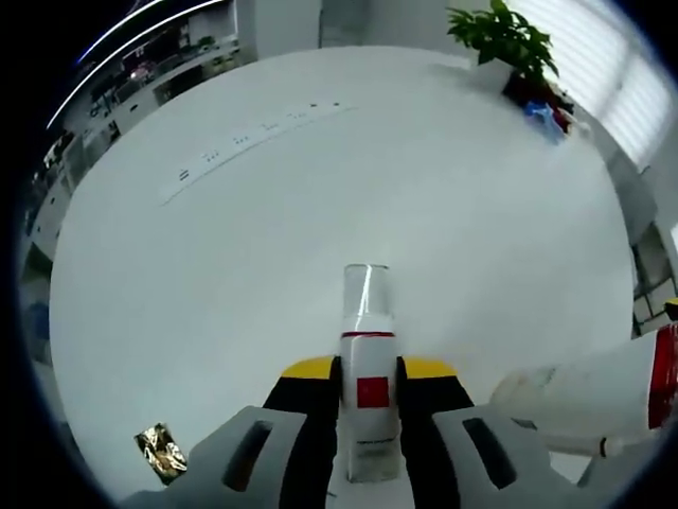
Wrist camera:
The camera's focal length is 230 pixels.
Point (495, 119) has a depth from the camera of 335 mm.
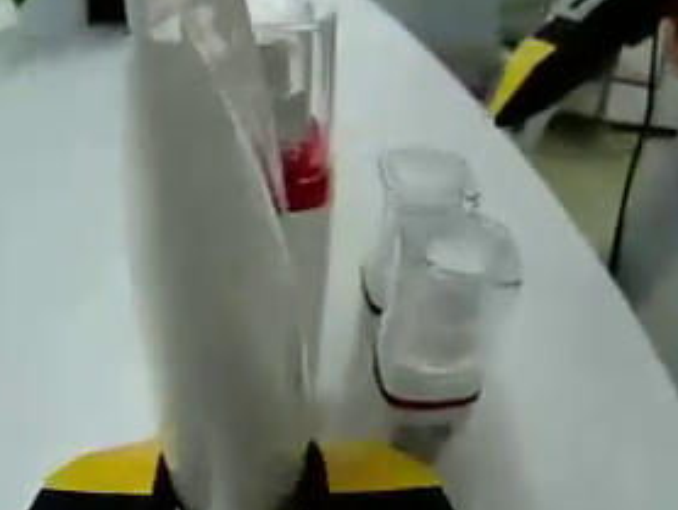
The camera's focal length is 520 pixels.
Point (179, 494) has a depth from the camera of 91 mm.
